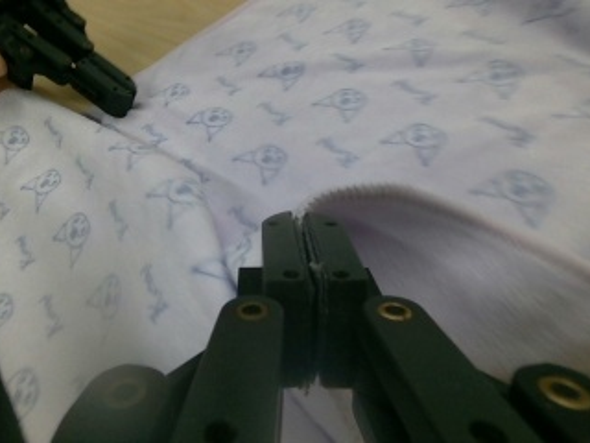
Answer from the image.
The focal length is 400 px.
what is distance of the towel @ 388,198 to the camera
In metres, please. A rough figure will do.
0.13

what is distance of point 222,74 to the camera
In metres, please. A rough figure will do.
0.29

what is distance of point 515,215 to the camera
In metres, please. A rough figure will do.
0.18

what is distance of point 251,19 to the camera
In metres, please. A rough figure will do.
0.33

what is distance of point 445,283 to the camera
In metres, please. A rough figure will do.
0.13

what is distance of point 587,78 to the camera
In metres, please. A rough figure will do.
0.22

